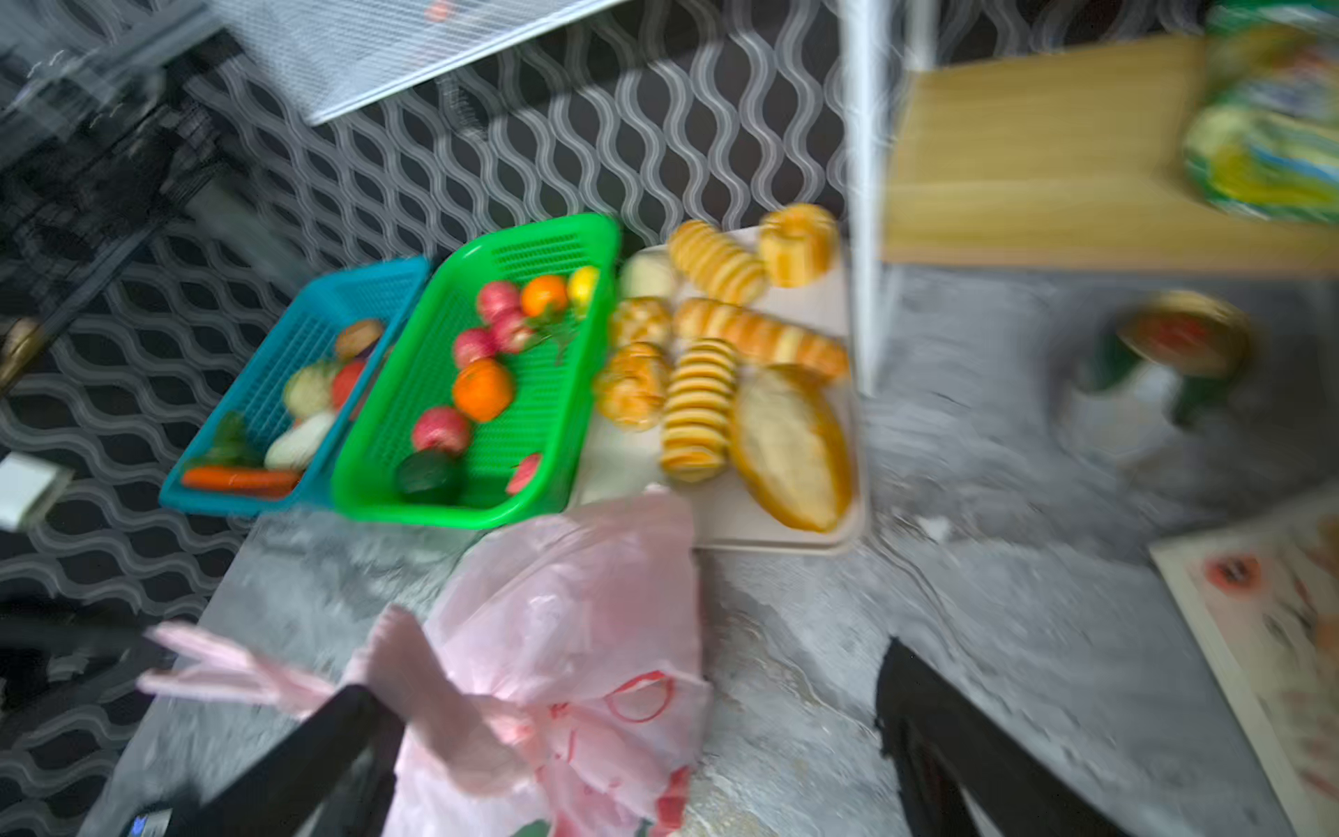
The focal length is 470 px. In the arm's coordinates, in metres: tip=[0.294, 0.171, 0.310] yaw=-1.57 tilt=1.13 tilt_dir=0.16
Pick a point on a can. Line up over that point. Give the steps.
Can: at (1164, 367)
Where the gripper would land: (781, 744)
Offset right in the image ≈ 0.246 m
Offset up in the image ≈ 0.151 m
Image right, in the arm's axes = (cos(yaw), sin(yaw)) = (cos(-1.57), sin(-1.57)) = (0.001, -1.000)
Image up, in the arm's axes = (-sin(yaw), cos(yaw)) = (1.000, 0.001)
Move = offset right × image right + offset up × image up = 0.246 × (0.001, -1.000) + 0.151 × (1.000, 0.001) = (0.151, -0.246) m
Goal = tip + move = (0.294, 0.171) + (0.151, -0.246) = (0.445, -0.075) m
Distance to move = √(0.151² + (-0.246)²) = 0.289 m
Lined up before the move (within 0.02 m)? 0.289 ≥ 0.02, so no
